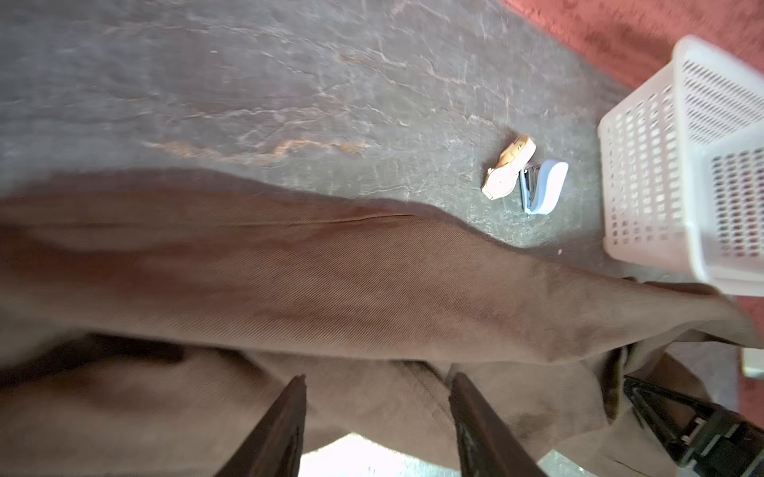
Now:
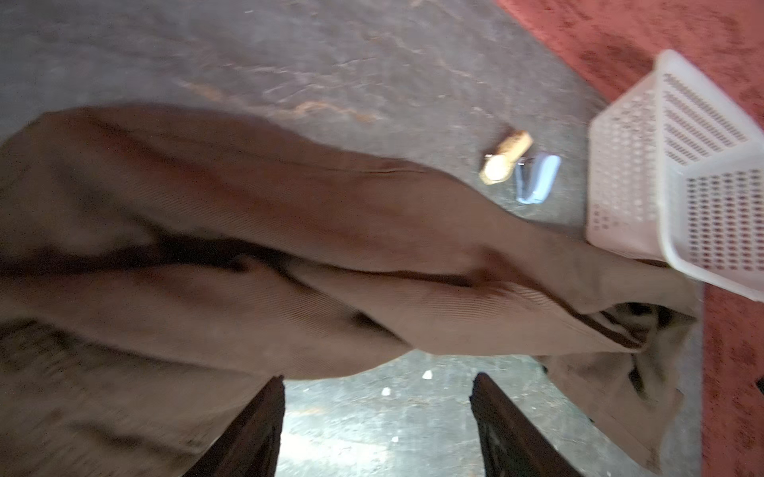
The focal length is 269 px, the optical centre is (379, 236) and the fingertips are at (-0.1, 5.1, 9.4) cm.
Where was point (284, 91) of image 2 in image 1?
[260, 133]
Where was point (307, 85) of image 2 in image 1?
[286, 122]
